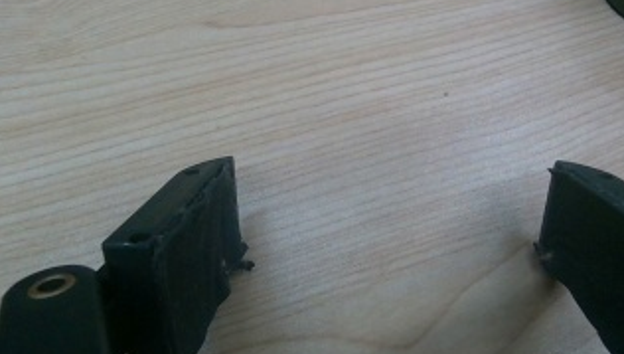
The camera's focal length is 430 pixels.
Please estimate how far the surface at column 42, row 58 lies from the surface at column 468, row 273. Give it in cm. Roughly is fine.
About 14 cm

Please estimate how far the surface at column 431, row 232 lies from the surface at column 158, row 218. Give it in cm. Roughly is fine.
About 6 cm

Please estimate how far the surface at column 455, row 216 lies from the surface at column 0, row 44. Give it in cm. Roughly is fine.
About 15 cm

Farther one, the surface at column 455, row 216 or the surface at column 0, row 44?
The surface at column 0, row 44

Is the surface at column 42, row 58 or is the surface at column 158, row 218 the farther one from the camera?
The surface at column 42, row 58

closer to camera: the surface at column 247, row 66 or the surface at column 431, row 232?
The surface at column 431, row 232

